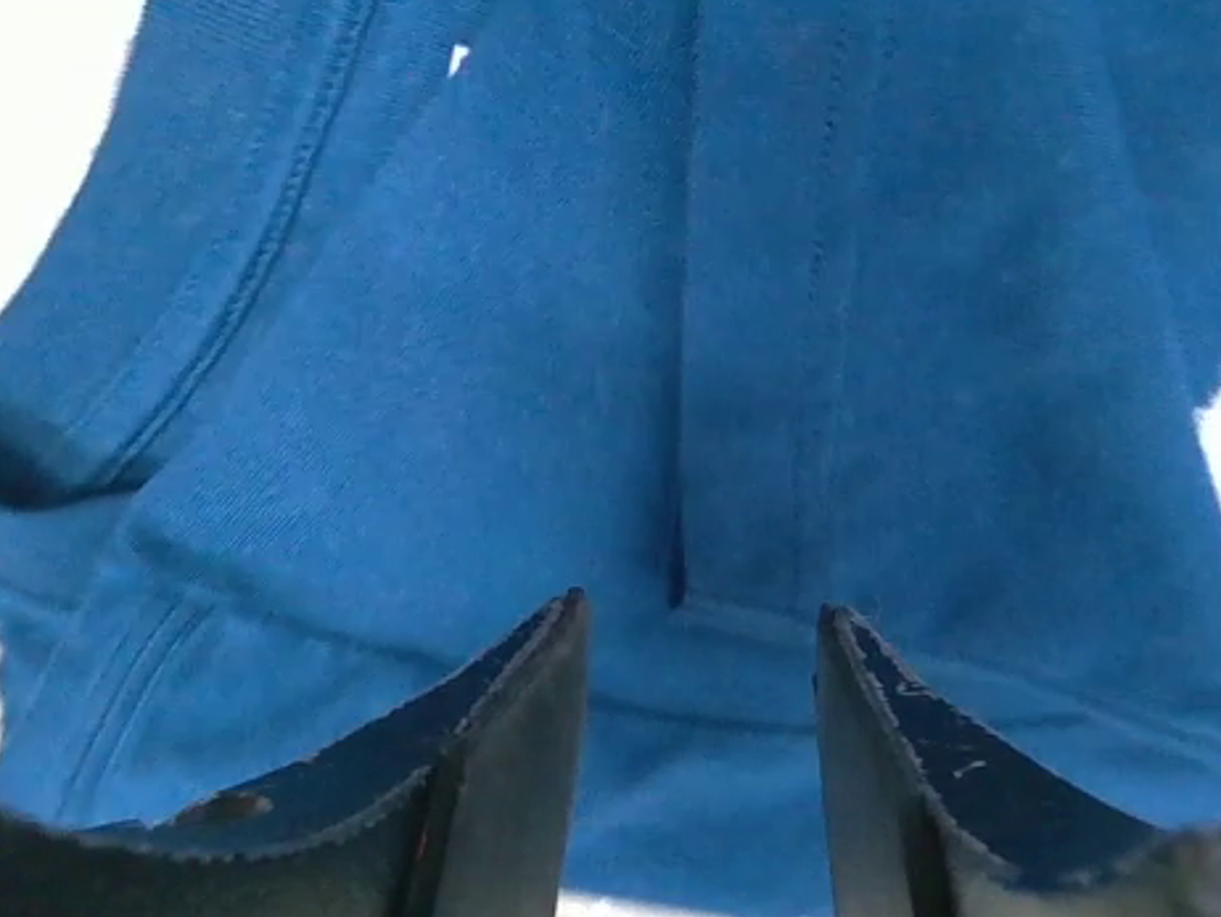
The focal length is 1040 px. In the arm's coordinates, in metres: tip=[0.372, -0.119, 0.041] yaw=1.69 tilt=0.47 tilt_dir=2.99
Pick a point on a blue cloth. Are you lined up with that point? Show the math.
Blue cloth: pixel (825, 249)
Where the gripper would land: (686, 537)
Gap right in the picture ≈ 0.022 m
Gap up in the picture ≈ 0.048 m
Picture right, in the arm's axes = (cos(yaw), sin(yaw)) = (cos(1.69), sin(1.69)) = (-0.119, 0.993)
Picture up, in the arm's axes = (-sin(yaw), cos(yaw)) = (-0.993, -0.119)
Move = gap right × picture right + gap up × picture up = 0.022 × (-0.119, 0.993) + 0.048 × (-0.993, -0.119) = (-0.050, 0.016) m
Target = tip + move = (0.372, -0.119) + (-0.050, 0.016) = (0.322, -0.103) m
Distance to move = √((-0.050)² + 0.016²) = 0.052 m
Lined up (within 0.02 m)? 0.052 ≥ 0.02, so no
